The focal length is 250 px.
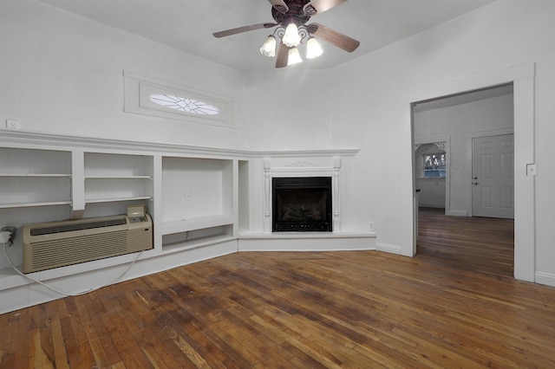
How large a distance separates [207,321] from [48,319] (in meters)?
1.26

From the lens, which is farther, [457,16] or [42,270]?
[457,16]

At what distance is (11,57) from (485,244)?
6.17 meters

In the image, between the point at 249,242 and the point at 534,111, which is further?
the point at 249,242

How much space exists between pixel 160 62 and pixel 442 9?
3.33m

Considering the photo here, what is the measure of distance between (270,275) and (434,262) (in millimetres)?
2014

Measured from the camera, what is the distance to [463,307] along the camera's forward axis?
2.04 metres

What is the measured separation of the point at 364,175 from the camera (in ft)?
12.4

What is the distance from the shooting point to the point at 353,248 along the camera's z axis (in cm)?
370

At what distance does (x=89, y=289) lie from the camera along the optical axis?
97.7 inches

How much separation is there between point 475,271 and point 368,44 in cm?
308

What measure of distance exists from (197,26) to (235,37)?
18.3 inches

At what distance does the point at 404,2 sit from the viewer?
2.58 m

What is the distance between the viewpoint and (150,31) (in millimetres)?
3000

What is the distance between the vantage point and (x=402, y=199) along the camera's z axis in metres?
3.40

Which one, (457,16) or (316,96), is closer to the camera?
(457,16)

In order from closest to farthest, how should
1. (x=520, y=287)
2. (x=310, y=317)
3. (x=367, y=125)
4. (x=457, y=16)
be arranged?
(x=310, y=317) < (x=520, y=287) < (x=457, y=16) < (x=367, y=125)

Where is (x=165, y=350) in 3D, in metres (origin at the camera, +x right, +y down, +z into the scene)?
(-0.70, 1.03, 1.58)

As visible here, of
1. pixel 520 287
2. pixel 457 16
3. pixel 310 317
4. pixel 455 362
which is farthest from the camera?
pixel 457 16

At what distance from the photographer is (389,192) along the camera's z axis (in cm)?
355

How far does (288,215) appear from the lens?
13.0 ft

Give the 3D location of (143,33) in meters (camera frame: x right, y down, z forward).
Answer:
(-1.60, -1.81, 3.03)

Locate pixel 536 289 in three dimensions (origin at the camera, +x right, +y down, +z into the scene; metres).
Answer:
(2.37, 0.96, 2.32)
